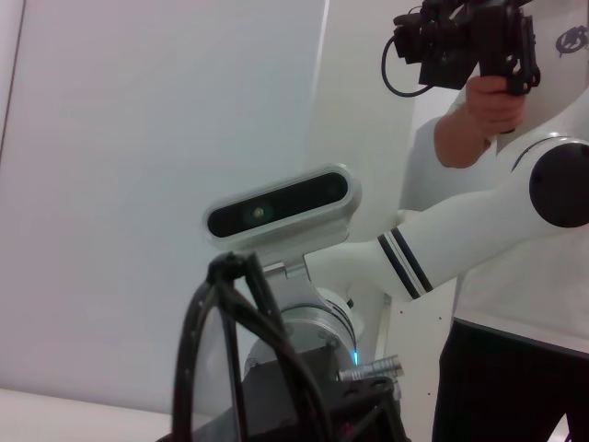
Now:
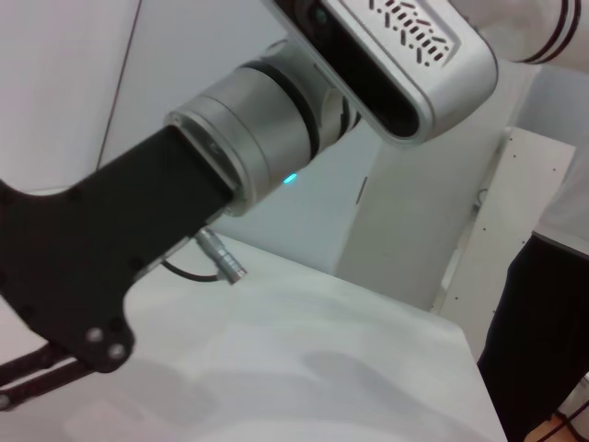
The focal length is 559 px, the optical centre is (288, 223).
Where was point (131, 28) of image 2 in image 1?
out of view
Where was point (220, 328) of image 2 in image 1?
out of view
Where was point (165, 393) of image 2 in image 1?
out of view
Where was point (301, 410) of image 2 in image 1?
out of view
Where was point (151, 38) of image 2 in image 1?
[15, 201]
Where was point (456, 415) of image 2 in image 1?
out of view
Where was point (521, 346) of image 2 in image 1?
out of view
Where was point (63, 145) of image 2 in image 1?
out of view
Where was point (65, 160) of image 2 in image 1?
out of view
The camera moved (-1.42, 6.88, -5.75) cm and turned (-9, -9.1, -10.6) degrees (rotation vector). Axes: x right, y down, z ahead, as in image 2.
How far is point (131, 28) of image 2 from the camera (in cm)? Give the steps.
Match in image 1: out of view, so can't triangulate
Depth by eye ≈ 81.9 cm
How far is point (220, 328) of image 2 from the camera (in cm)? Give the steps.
Match in image 1: out of view, so can't triangulate
Depth by eye ≈ 51.7 cm
